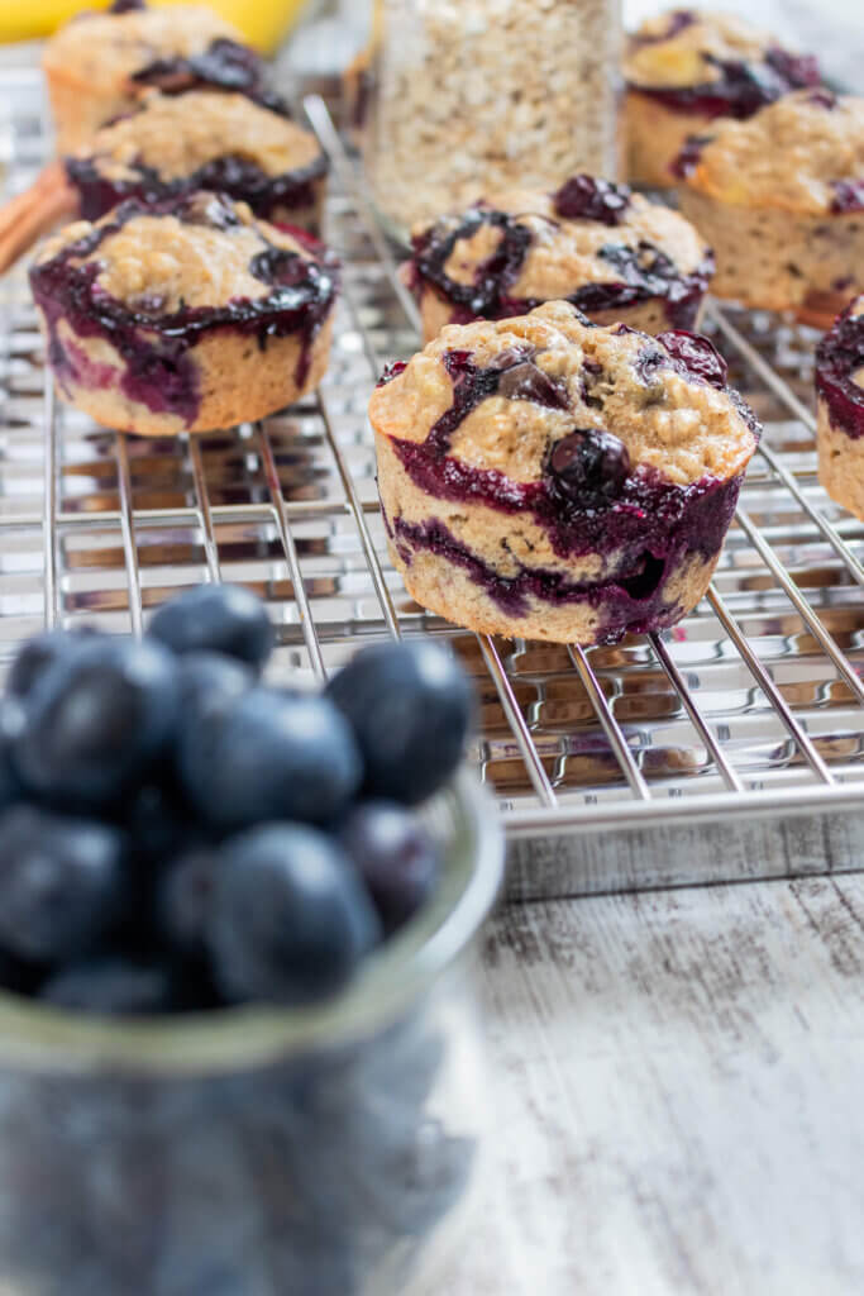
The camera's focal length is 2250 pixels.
- Between the burst blueberry at (590, 466) and the fresh blueberry at (270, 760), what's closest to the camera? Tell me briefly.
- That would be the fresh blueberry.
- Measure the width of the burst blueberry at (590, 466) from the image. In inches, please. Tell me briefly.
- I'd estimate 0.5 in.
- What's the minimum gripper opening that fits around the fresh blueberry at (270, 760)? In inches, please. Tell me briefly.
- Best guess: 0.8 in.
- How far is the fresh blueberry at (270, 760) from the burst blueberry at (590, 466)? In inches, please. Tell me briefly.
- roughly 4.9 in
